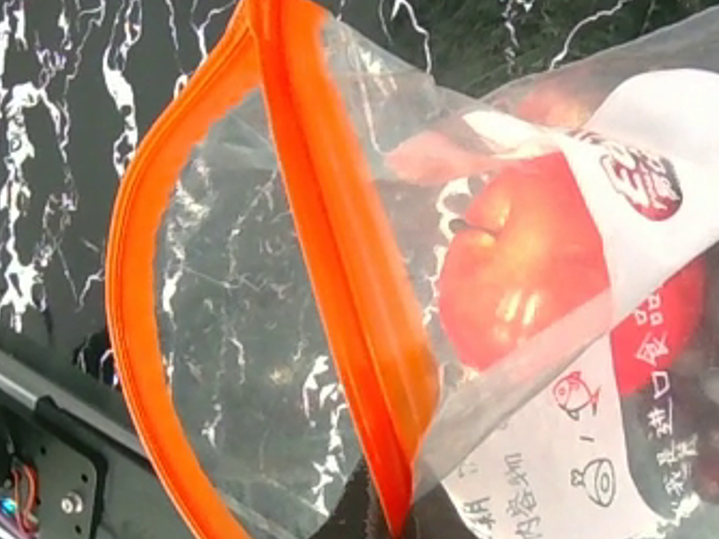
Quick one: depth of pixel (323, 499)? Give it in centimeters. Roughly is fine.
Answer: Somewhere near 44 cm.
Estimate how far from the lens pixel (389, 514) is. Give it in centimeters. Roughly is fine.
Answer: It's roughly 11 cm from the lens.
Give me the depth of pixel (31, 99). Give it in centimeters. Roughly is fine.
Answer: I'd estimate 52 cm.
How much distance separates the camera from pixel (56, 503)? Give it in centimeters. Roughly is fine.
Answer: Its depth is about 56 cm.
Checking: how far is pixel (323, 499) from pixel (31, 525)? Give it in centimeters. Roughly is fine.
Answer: That's roughly 26 cm.
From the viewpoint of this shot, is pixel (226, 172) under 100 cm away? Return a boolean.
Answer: True
